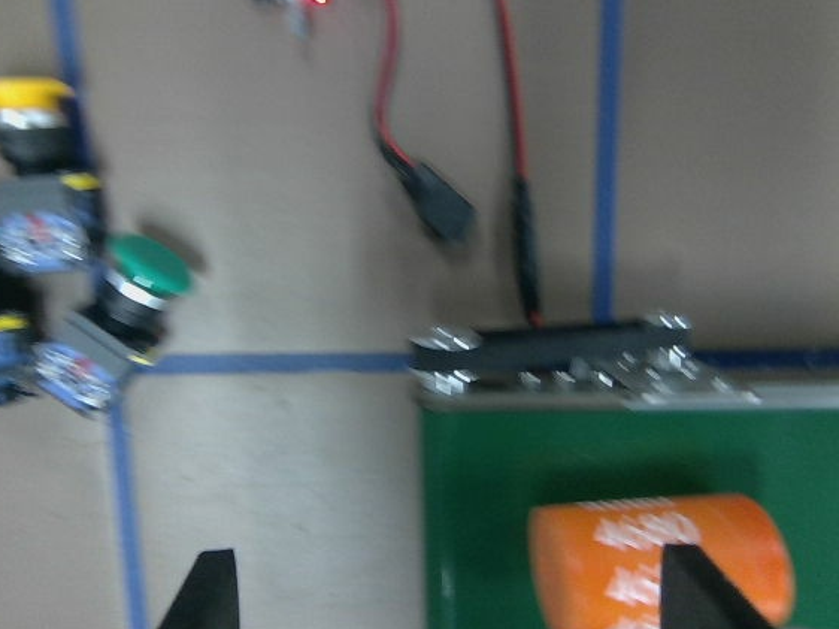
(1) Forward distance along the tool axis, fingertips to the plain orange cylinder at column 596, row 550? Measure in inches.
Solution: The approach-axis offset between the TCP and the plain orange cylinder at column 596, row 550 is 4.6 inches.
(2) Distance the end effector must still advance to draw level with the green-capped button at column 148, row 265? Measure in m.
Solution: Projected onto the approach axis, the distance from the fingertips to the green-capped button at column 148, row 265 comes to 0.163 metres.
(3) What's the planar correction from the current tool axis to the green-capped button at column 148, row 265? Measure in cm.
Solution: The sideways and vertical offset from the gripper's axis to the green-capped button at column 148, row 265 is 12.4 centimetres to the left and 6.1 centimetres up.
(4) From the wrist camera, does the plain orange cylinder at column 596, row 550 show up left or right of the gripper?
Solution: Measured against the claw, the plain orange cylinder at column 596, row 550 lies right.
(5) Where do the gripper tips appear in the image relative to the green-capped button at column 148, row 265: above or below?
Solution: The gripper tips appear below the green-capped button at column 148, row 265 in the image.
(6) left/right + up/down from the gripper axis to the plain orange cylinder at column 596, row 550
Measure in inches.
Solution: The sideways and vertical offset from the gripper's axis to the plain orange cylinder at column 596, row 550 is 2.8 inches to the right and 2.1 inches down.
